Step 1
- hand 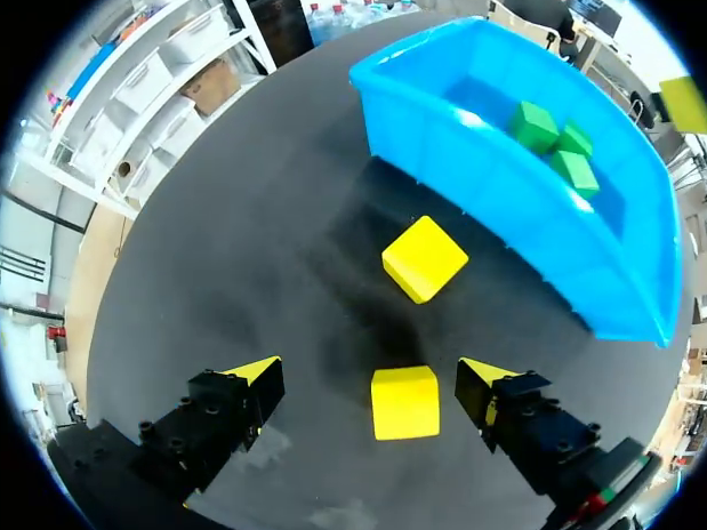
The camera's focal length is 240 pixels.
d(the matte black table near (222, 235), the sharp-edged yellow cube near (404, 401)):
16.4 cm
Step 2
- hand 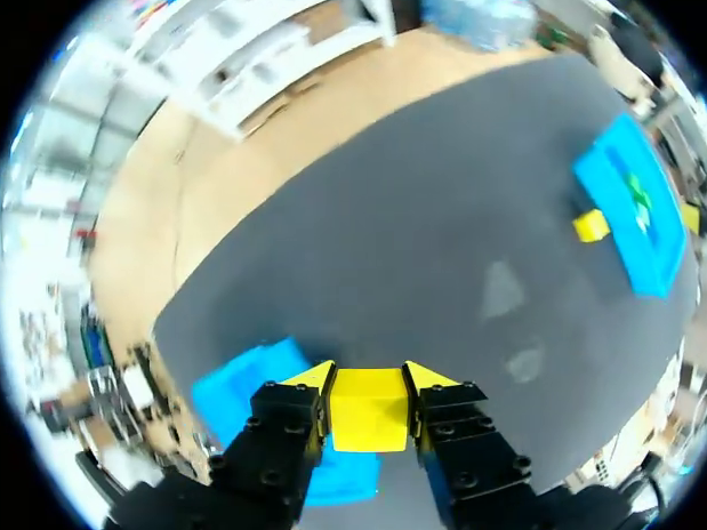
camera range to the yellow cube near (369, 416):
8.6 cm
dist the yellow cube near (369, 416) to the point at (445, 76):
151.2 cm
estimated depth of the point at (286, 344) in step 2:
26.7 cm
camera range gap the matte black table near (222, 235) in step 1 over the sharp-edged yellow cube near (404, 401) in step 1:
6.8 cm
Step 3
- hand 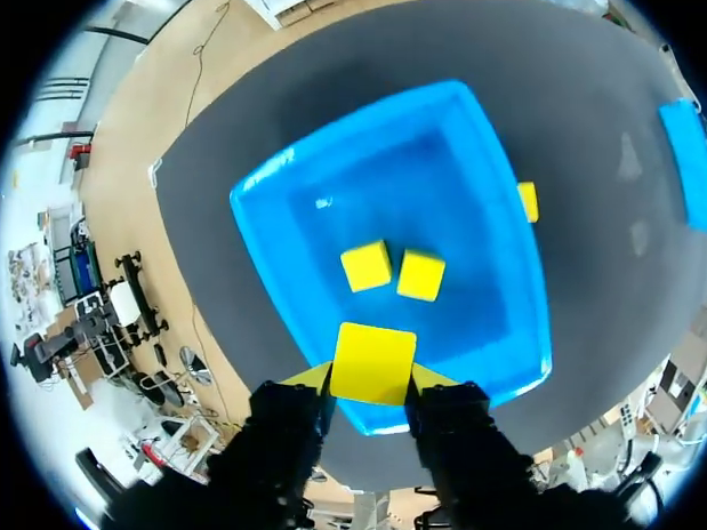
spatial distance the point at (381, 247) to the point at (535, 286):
11.3 cm
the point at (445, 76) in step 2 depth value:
96.8 cm
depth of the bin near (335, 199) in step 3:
20.1 cm
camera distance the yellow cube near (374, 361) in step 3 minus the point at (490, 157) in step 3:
-2.1 cm
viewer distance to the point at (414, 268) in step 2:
25.6 cm
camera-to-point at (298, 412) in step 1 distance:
12.8 cm
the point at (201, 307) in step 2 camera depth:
32.6 cm
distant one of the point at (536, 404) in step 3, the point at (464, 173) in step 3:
the point at (536, 404) in step 3
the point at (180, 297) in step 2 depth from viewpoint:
34.1 cm
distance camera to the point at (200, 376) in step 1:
7.0 cm
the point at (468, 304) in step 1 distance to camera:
12.8 cm
